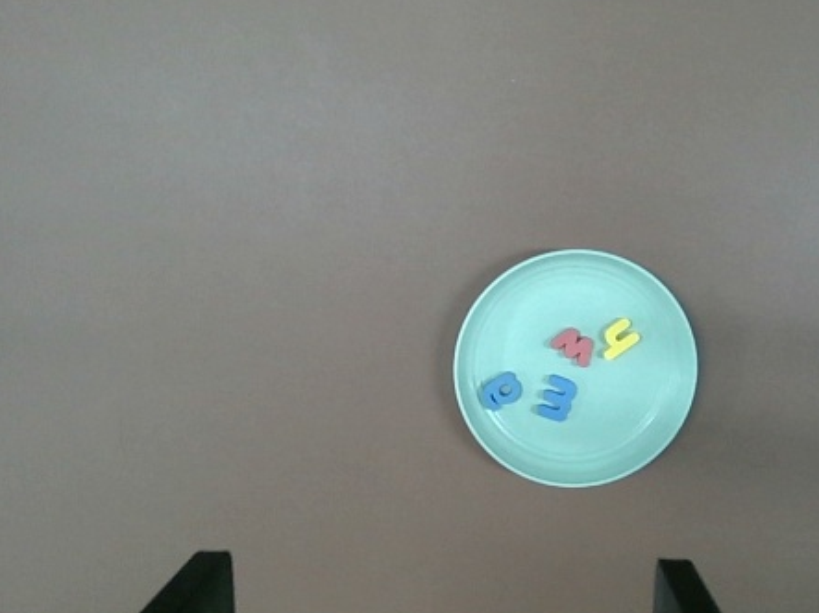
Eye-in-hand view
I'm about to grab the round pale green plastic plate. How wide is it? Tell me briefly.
19.9 centimetres wide.
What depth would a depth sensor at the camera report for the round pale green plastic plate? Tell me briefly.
Roughly 61.0 centimetres from the viewpoint.
